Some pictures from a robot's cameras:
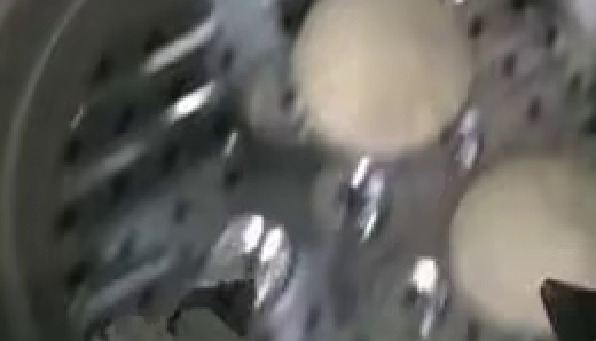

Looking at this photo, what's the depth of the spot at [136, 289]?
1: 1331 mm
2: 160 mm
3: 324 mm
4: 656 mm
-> 3
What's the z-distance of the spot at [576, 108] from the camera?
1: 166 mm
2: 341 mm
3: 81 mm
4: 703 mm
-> 2
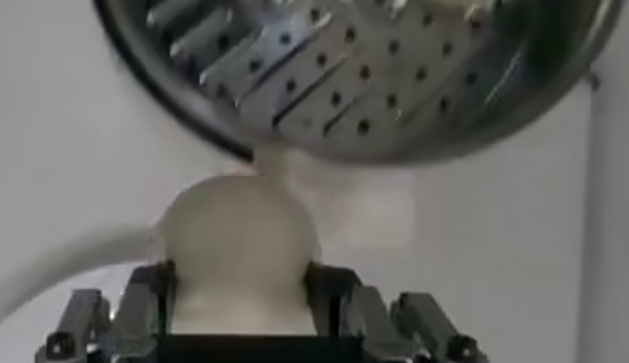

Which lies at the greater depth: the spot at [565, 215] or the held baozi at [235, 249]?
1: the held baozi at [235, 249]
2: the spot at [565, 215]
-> 2
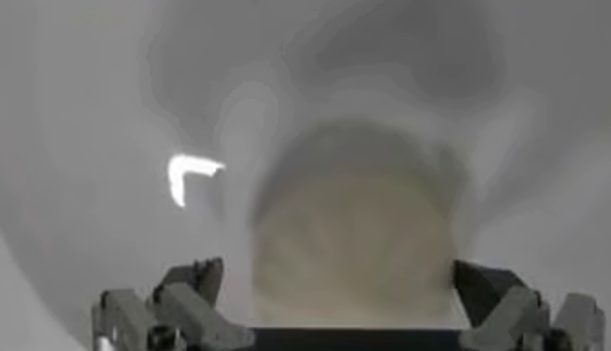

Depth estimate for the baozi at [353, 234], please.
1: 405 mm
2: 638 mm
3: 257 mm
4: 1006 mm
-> 3
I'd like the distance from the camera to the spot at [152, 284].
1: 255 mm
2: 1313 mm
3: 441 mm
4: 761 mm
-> 1
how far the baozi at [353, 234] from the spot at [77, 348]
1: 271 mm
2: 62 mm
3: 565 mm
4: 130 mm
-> 4
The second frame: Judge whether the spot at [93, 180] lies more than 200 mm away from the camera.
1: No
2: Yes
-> 2
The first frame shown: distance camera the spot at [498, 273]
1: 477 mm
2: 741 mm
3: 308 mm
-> 3
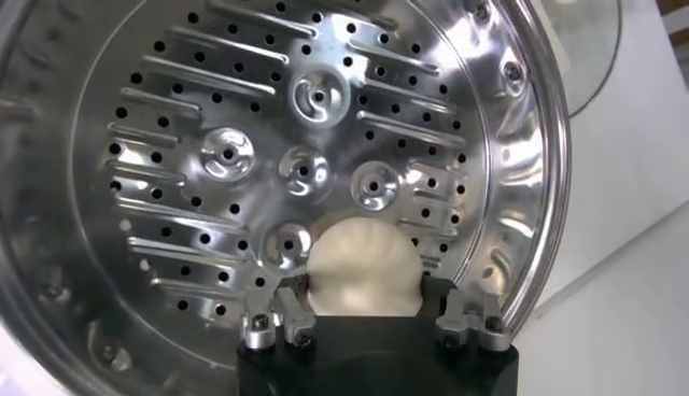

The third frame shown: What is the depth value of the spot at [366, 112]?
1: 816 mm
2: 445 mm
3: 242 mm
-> 3
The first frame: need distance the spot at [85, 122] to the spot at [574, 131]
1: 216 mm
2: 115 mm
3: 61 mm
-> 1
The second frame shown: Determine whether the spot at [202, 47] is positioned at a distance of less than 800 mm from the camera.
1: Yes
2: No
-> 1
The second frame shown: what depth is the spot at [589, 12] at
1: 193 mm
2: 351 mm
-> 2
